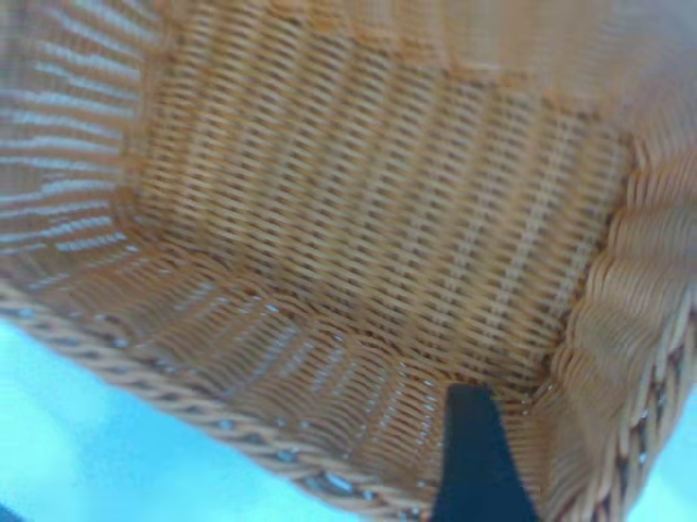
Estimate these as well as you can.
Query: Tell me how far into the scene the basket at [359, 218] sits, measured from the camera.
Result: 30.4 cm
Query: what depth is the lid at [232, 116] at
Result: No lid in view, so I can't say.
Query: What distance separates the surface at [374, 342] from the surface at [506, 140]?
Result: 10.5 cm
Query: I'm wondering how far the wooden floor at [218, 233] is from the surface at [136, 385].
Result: I can't tell, because I don't see any wooden floor.
Query: camera to the surface at [194, 409] distance pls
Result: 24.7 cm
